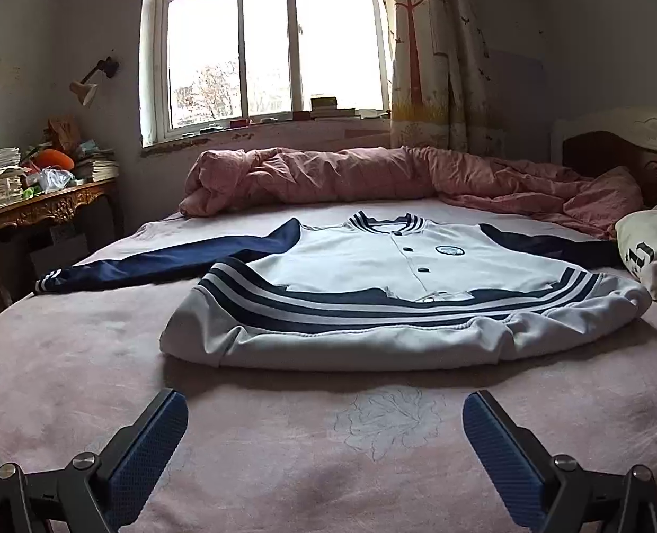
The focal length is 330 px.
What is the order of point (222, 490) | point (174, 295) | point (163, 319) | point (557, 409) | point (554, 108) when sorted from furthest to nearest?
point (554, 108) > point (174, 295) > point (163, 319) > point (557, 409) > point (222, 490)

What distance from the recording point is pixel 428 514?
0.13m

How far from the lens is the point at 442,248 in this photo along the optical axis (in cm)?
62.0

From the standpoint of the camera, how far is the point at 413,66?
1.24 metres

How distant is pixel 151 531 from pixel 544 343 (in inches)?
13.29

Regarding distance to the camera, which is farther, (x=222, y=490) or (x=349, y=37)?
(x=349, y=37)

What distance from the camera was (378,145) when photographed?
1459 millimetres

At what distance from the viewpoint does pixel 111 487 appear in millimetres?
50

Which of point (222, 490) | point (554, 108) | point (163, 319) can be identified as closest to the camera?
point (222, 490)

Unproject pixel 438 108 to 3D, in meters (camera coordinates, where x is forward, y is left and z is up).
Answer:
(1.270, -0.485, 0.709)

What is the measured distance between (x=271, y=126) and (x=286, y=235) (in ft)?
3.12

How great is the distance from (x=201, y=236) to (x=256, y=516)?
30.11 inches

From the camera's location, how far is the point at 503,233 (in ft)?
2.31

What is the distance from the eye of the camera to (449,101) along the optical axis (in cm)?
127.0

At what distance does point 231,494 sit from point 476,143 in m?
1.58

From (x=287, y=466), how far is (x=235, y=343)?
4.84 inches

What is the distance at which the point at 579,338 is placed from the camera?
0.807 ft

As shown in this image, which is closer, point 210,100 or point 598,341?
point 598,341

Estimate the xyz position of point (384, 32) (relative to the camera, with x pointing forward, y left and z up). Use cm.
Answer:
(139.9, -30.1, 126.9)

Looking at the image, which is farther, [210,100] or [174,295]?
[210,100]

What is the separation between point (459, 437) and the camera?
0.18m

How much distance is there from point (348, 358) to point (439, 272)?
0.934 ft

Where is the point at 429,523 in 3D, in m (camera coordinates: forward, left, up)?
(0.125, -0.054, -0.132)
